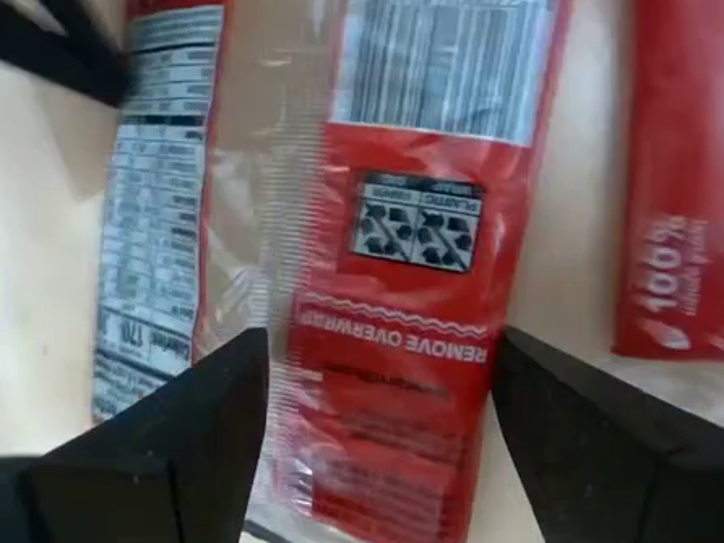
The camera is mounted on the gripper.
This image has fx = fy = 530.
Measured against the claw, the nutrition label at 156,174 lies left.
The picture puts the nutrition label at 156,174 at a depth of 0.121 metres.
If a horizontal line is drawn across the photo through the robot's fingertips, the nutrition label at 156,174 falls above it.
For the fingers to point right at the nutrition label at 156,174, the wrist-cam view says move up.
